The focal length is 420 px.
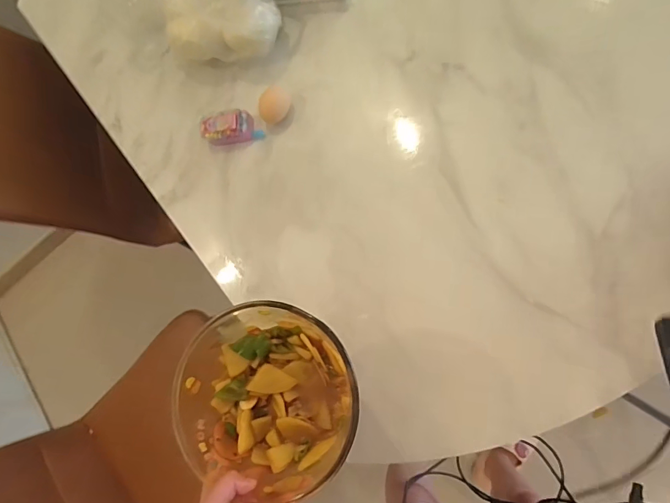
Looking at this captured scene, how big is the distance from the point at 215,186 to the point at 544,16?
20.35 inches

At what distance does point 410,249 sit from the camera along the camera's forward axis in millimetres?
579

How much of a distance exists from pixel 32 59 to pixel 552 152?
1.09 meters

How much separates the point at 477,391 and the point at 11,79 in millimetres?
1125

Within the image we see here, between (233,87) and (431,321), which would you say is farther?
(233,87)

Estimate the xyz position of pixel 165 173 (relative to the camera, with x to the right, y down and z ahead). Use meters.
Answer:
(-0.268, -0.121, 0.700)

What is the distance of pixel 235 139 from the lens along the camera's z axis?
0.66m

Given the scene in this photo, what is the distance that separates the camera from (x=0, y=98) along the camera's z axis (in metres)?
0.96

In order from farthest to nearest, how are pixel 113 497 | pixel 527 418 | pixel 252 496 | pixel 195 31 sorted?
pixel 113 497 > pixel 195 31 > pixel 527 418 > pixel 252 496

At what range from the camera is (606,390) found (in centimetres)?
47.4

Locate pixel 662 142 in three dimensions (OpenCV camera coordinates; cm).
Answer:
(40.0, -13.2, 50.0)

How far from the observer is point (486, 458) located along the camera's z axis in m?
1.14

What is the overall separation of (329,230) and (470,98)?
0.26m

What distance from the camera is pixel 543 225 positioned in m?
0.53

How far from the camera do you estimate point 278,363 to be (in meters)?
0.44

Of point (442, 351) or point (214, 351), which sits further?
point (442, 351)

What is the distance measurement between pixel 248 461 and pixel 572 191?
0.50m

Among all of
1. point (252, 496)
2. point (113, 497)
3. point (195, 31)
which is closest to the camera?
point (252, 496)

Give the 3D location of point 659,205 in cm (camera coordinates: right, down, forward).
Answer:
(39.5, -5.5, 49.2)

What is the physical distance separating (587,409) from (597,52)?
44.8 cm

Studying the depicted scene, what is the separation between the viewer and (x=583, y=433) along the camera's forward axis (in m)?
1.09

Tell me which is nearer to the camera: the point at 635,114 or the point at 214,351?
the point at 214,351

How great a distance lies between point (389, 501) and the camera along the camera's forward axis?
2.872 ft
